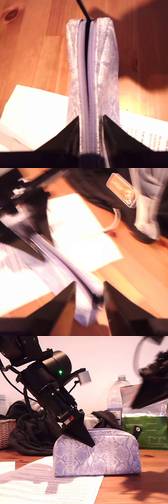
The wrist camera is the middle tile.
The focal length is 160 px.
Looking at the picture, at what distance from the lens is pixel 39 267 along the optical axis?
0.942ft

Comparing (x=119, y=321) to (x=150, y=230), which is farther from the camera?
(x=150, y=230)

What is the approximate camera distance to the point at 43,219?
0.681ft

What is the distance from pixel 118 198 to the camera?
0.390 m

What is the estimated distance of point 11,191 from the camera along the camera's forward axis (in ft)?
0.580

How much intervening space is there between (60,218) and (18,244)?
0.174 m

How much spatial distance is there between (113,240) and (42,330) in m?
0.287

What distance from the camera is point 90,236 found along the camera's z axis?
1.094ft

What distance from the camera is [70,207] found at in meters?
0.374

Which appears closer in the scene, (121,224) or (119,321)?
(119,321)

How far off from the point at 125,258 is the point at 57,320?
25.1 centimetres

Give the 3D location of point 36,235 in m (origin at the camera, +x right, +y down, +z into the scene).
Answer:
(-0.064, -0.022, 0.217)

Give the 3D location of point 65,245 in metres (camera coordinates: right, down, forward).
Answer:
(-0.037, -0.013, 0.319)

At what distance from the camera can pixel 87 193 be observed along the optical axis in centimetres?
38.6

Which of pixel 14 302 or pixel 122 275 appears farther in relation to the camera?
pixel 122 275

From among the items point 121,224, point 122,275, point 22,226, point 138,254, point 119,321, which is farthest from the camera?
point 121,224

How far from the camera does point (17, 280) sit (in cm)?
27.7

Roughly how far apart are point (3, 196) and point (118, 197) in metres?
0.291

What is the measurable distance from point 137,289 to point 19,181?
0.794ft

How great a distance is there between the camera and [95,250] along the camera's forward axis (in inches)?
12.46

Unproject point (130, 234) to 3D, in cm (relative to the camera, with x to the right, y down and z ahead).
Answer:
(10.0, -3.8, 34.1)

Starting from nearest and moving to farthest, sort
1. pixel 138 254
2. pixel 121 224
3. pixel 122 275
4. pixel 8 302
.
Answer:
pixel 8 302 < pixel 122 275 < pixel 138 254 < pixel 121 224

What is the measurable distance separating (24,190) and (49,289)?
16.0cm
